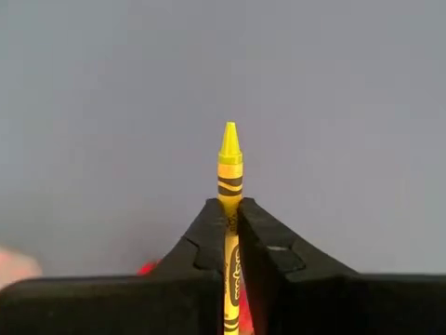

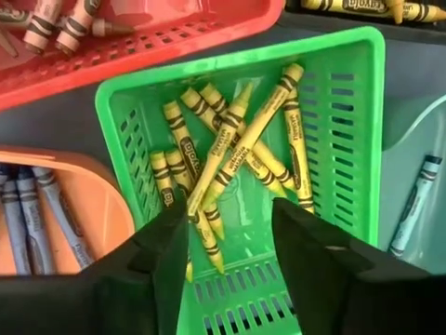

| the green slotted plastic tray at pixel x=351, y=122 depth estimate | 14 cm |
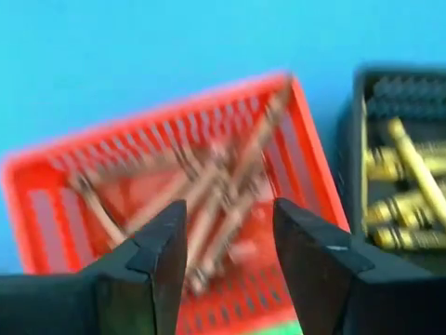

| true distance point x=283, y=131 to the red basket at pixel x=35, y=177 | 14 cm |
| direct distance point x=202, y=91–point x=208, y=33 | 4 cm |
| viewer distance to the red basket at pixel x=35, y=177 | 15 cm |
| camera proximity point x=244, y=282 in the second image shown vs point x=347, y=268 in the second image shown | point x=347, y=268 in the second image shown |
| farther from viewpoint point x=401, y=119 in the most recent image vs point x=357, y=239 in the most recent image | point x=401, y=119 in the most recent image |
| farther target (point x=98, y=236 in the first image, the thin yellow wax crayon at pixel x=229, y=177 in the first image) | point x=98, y=236 in the first image |
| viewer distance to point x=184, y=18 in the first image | 19 cm |
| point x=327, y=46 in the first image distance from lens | 20 cm |
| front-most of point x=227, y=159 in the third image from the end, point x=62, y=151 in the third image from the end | point x=227, y=159 in the third image from the end |
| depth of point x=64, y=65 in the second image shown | 12 cm |
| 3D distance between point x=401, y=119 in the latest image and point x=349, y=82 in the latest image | 4 cm |
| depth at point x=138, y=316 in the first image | 4 cm |
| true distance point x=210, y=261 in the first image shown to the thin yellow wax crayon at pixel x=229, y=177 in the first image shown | 4 cm |
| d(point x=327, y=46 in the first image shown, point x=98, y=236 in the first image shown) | 21 cm |
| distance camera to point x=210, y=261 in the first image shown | 6 cm |
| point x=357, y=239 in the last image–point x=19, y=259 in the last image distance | 21 cm |
